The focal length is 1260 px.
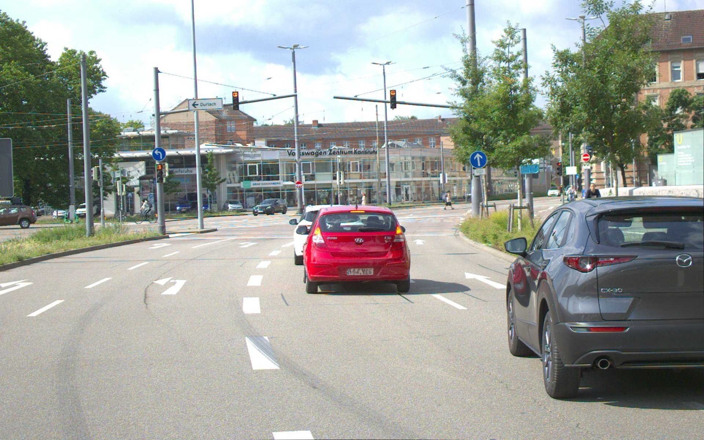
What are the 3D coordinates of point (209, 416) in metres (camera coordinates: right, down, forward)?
(-1.01, 1.43, 9.01)

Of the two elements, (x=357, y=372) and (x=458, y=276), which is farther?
(x=458, y=276)

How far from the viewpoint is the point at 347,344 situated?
13434mm

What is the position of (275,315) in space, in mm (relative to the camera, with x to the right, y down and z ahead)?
(-992, 1344, 16926)

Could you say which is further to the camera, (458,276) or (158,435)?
(458,276)

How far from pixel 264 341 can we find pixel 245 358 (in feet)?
4.83

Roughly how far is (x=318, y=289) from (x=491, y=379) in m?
11.2

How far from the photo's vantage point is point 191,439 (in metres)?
8.12

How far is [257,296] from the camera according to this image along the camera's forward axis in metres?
20.4

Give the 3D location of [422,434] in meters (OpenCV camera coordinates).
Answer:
(0.48, 1.43, 8.29)

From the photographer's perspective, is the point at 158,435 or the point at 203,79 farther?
the point at 203,79

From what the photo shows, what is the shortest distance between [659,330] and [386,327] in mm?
6848

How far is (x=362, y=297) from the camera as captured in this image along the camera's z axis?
65.5 feet

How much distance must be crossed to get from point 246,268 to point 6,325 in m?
12.5

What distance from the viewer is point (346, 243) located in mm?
20344

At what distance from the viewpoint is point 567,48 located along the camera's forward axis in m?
23.3

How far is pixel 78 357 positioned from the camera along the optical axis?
12569mm

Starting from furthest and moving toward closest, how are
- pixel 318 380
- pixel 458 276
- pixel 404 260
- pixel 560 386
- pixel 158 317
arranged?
pixel 458 276 > pixel 404 260 > pixel 158 317 > pixel 318 380 > pixel 560 386

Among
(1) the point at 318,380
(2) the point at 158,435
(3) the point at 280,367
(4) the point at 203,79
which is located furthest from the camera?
(4) the point at 203,79

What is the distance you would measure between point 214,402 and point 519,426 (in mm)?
2416

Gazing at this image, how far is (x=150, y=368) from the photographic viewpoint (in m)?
11.6

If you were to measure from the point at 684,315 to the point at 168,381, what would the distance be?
448 centimetres

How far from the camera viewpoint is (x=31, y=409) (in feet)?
30.9
